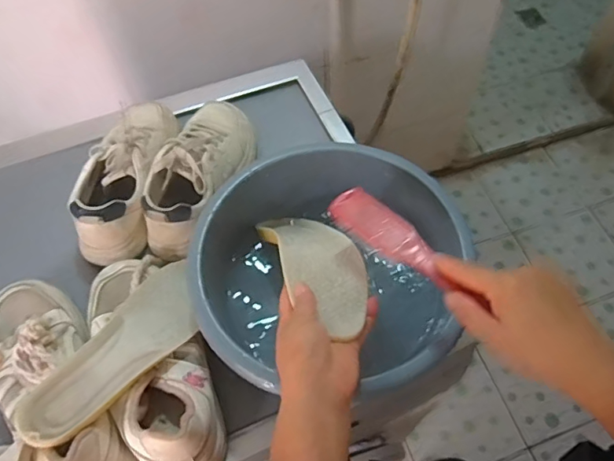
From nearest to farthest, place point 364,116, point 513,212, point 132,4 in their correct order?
point 132,4 < point 364,116 < point 513,212

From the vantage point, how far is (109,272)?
0.58 metres

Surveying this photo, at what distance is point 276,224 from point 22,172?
0.45m

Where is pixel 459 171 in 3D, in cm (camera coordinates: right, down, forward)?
(57.4, -22.0, 181.2)

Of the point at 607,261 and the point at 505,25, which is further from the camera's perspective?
the point at 505,25

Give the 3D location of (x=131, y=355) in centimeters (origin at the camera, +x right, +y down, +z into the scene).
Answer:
(-17.3, 12.5, 50.2)

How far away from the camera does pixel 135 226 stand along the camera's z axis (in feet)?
2.04

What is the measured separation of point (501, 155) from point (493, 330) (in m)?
1.64

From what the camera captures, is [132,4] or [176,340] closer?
[176,340]

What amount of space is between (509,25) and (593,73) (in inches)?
16.27

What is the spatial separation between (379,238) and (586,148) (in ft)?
5.57

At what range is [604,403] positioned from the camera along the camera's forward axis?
12.75 inches

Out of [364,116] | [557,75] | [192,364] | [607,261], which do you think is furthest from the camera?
[557,75]

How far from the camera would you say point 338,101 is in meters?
1.24

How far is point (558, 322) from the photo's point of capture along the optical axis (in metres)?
0.34

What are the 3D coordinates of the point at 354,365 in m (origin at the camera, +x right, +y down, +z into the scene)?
(0.042, 0.118, 0.427)

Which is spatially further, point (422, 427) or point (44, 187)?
point (422, 427)

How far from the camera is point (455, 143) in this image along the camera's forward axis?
167.9cm

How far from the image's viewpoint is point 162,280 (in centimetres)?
56.3

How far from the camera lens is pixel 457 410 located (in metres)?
1.30

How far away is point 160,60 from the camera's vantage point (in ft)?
3.42

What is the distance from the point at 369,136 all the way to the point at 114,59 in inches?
25.00

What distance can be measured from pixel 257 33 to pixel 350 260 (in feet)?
2.48
